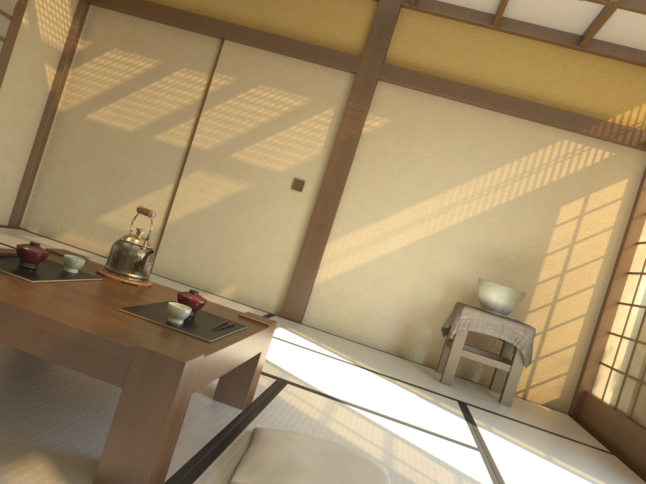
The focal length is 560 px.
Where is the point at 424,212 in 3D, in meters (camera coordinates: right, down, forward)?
(0.87, -0.26, 4.79)

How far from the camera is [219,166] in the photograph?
506cm

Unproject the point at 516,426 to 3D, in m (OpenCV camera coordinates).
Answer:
(1.18, 1.13, 3.41)

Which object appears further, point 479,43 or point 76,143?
point 76,143

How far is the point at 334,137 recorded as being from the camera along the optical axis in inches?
194

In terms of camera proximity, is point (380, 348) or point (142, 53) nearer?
point (380, 348)

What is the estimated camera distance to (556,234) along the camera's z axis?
4.63 metres

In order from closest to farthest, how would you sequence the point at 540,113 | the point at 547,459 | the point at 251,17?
1. the point at 547,459
2. the point at 540,113
3. the point at 251,17

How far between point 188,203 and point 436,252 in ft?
7.38

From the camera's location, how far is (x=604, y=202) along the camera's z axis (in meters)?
4.59

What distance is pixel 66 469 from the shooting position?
1.36 meters

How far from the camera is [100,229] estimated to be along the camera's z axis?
5.21 m

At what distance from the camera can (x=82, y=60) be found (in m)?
5.31

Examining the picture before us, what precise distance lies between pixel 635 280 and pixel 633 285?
0.05 m

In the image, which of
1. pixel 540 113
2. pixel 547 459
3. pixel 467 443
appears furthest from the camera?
pixel 540 113

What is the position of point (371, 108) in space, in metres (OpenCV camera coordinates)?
(0.42, -1.17, 4.89)

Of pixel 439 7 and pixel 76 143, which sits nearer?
pixel 439 7

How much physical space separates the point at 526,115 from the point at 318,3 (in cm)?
207

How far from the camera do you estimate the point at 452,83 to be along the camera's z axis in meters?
4.73

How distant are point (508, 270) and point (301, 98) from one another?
2.33 metres

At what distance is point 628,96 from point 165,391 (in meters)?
4.64

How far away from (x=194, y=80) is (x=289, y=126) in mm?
1004

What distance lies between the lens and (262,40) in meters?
4.97
